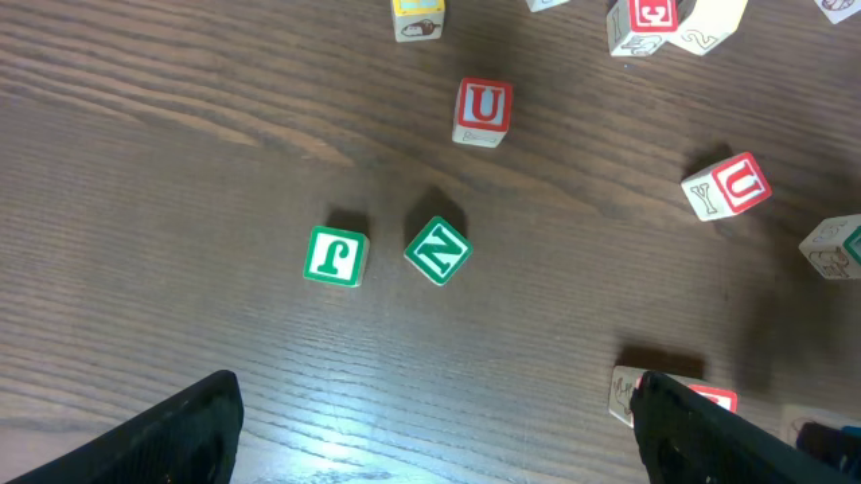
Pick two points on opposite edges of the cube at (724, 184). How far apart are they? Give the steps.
True size ≈ 3.3 cm
Edges: (714, 164), (739, 213)
Size in the image = √((739 - 714)² + (213 - 164)²) = 55 px
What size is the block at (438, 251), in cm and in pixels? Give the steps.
True size ≈ 2.9 cm
Edges: (421, 271), (456, 231)
Size in the image = √((456 - 421)² + (271 - 231)²) = 53 px
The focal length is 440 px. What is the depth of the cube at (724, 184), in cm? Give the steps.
Depth = focal length · true size / size in the image = 440 · 3.3 / 55 = 26.4 cm
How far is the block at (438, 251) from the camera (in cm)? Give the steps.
Depth = focal length · true size / size in the image = 440 · 2.9 / 53 = 24.1 cm
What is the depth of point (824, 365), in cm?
28.6
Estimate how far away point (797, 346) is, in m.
0.286
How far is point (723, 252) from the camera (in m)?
0.288
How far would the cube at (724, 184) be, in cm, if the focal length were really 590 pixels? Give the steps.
Depth = focal length · true size / size in the image = 590 · 3.3 / 55 = 35.4 cm
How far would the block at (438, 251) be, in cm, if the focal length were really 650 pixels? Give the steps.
Depth = focal length · true size / size in the image = 650 · 2.9 / 53 = 35.6 cm
